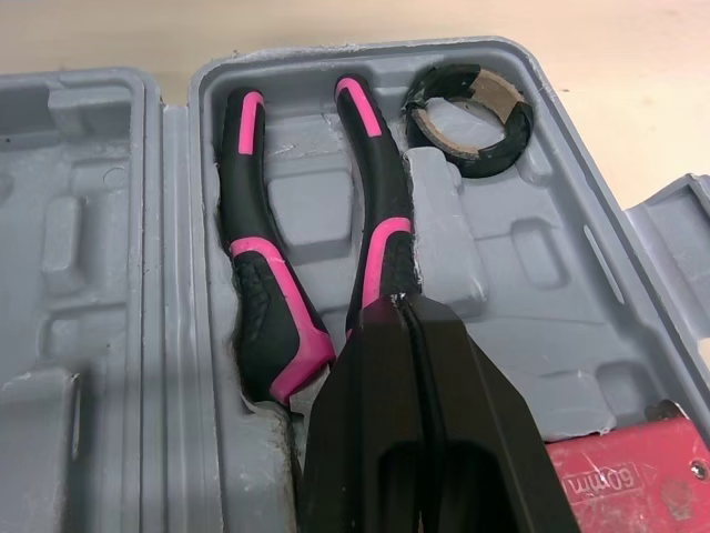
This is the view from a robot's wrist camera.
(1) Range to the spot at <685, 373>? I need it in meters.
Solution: It's about 0.109 m away.
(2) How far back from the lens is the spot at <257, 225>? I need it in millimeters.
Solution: It's roughly 122 mm from the lens.
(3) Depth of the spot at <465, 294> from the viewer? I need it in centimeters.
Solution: I'd say 12.0 cm.
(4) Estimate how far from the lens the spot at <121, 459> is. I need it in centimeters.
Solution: Roughly 9.3 cm from the viewpoint.
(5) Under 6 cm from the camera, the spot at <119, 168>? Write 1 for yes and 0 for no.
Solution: 0
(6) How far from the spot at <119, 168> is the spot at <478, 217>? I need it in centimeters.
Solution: ~11.4 cm
